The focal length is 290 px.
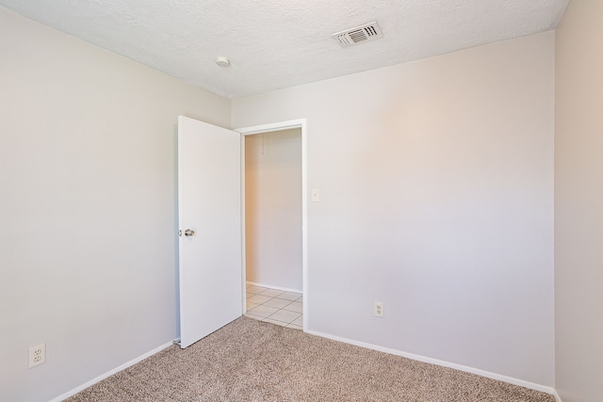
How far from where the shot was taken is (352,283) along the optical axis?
2.48 metres

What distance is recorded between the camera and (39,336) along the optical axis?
1703 mm

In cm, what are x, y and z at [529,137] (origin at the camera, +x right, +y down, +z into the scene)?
(148, -41, 187)

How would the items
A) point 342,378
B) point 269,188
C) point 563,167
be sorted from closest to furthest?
1. point 563,167
2. point 342,378
3. point 269,188

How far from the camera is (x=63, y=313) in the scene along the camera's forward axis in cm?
181

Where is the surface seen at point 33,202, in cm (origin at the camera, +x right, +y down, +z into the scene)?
(-156, 1, 168)

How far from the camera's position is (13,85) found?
1597 mm

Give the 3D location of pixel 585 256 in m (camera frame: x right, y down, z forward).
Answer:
(1.33, 0.26, 1.35)

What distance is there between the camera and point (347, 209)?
2.49 metres

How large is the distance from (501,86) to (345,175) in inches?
49.1

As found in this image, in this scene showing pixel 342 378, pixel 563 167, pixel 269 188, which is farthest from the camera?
pixel 269 188

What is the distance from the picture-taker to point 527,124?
187 centimetres

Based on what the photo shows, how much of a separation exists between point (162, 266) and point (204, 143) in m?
1.14

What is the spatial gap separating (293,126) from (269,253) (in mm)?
2005

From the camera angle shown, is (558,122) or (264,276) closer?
(558,122)

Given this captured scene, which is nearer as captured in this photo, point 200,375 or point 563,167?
point 563,167

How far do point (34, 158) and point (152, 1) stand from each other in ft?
3.69

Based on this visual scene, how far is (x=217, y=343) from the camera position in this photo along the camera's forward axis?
98.7 inches

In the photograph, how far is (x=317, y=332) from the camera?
266cm

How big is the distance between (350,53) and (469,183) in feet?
4.14

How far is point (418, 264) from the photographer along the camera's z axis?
2.21 m

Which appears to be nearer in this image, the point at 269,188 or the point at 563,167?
the point at 563,167

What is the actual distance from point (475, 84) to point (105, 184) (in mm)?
2690
